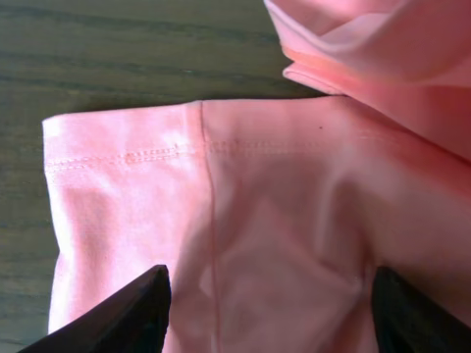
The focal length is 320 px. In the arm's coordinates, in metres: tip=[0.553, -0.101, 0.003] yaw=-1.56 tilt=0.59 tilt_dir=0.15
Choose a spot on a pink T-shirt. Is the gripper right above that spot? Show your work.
Pink T-shirt: at (414, 176)
Going straight down, the gripper lands at: (272, 287)
Gap right in the image ≈ 0.044 m
Gap up in the image ≈ 0.036 m
Image right, in the arm's axes = (cos(yaw), sin(yaw)) = (cos(-1.56), sin(-1.56)) = (0.011, -1.000)
Image up, in the arm's axes = (-sin(yaw), cos(yaw)) = (1.000, 0.011)
Move = gap right × image right + gap up × image up = 0.044 × (0.011, -1.000) + 0.036 × (1.000, 0.011) = (0.036, -0.044) m
Target = tip + move = (0.553, -0.101) + (0.036, -0.044) = (0.589, -0.145) m
Length of the move = √(0.036² + (-0.044)²) = 0.057 m
Lined up (within 0.02 m)? 0.057 ≥ 0.02, so no
